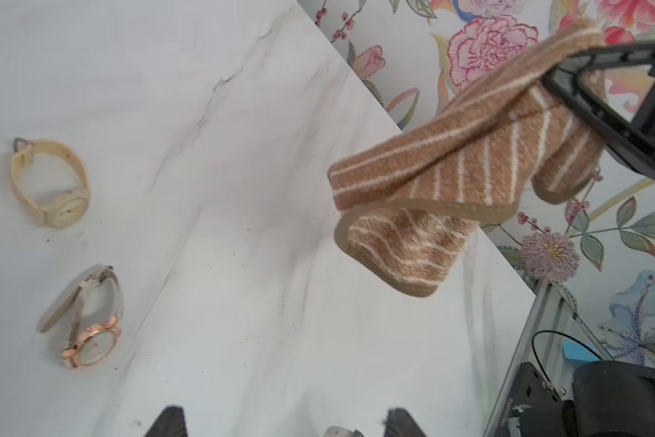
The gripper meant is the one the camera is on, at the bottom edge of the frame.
Prompt: What is the cloth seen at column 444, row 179's position relative to the fingertips, in the tool frame?
(1) left: 3.1 in, then up: 0.5 in, then forward: 5.2 in
(2) right: 3.1 in, then up: 0.5 in, then forward: 5.2 in
Response: 2

Prompt: Tell me whether the jaws would still fall short of the pale beige strap seen at column 26, row 149 once pushed 20 in along their axis.
(1) No
(2) Yes
Response: 1

Prompt: What side-to-side motion aligns the claw with the pale beige strap seen at column 26, row 149?
(1) right: 8.3 in
(2) left: 8.3 in
Response: 2

Prompt: Left/right offset of the watch seen at column 63, row 212 with respect to the end effector?
(1) right: 7.0 in
(2) left: 7.0 in
Response: 2

